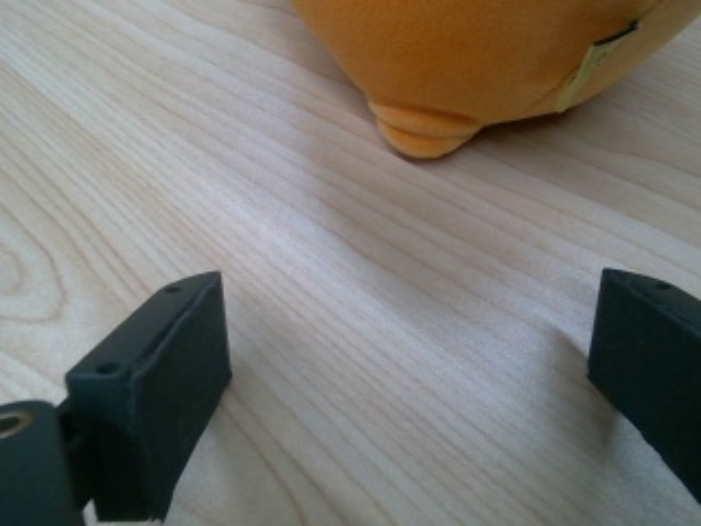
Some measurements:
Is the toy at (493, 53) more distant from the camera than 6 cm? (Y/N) Y
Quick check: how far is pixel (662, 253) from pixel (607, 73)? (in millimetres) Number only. 48
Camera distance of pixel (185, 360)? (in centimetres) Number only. 7.2
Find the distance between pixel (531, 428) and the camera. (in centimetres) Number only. 9.9
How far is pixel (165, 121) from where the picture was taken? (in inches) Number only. 5.7
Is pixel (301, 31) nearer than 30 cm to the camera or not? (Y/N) Y
